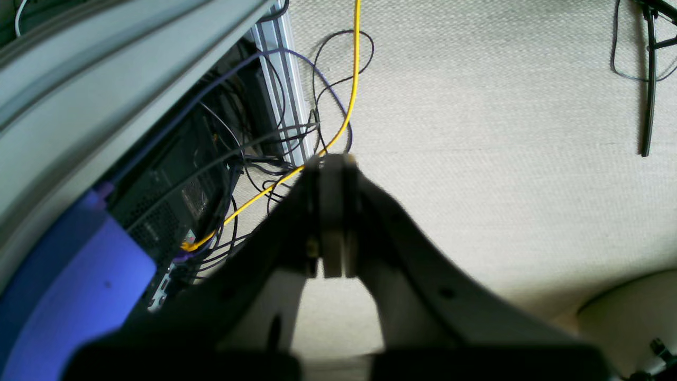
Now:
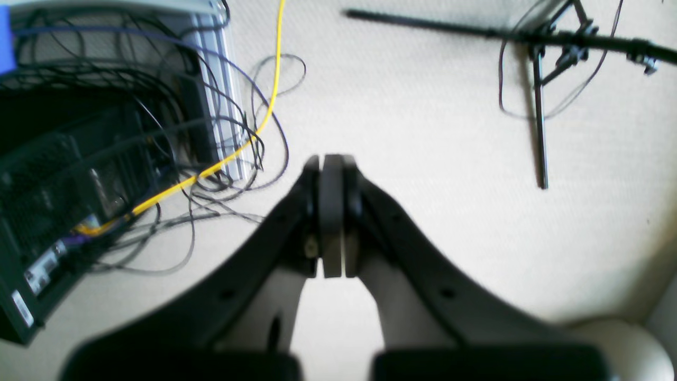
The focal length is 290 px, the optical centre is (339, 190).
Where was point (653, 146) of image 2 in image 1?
out of view
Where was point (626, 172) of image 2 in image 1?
out of view
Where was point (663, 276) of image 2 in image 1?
out of view
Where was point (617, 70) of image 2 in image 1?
out of view
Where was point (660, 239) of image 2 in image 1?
out of view
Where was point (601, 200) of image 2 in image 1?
out of view
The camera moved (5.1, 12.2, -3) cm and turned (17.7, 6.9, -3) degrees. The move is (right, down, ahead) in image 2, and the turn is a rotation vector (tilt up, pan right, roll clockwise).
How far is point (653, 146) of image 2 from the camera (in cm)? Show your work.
In image 1: out of view, so can't triangulate
Estimated depth ≈ 51.6 cm
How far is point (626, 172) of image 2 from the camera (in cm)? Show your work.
In image 1: out of view, so can't triangulate
Estimated depth ≈ 53.9 cm
